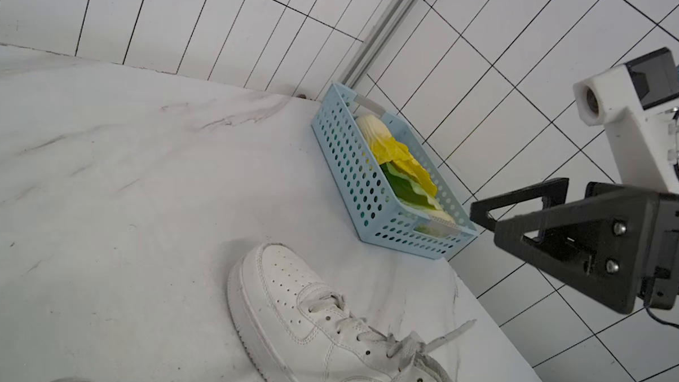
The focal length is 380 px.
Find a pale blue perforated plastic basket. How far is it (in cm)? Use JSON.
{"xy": [396, 227], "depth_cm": 51.9}
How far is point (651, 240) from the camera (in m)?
0.200
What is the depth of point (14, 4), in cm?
36.5
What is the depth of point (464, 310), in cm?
58.8
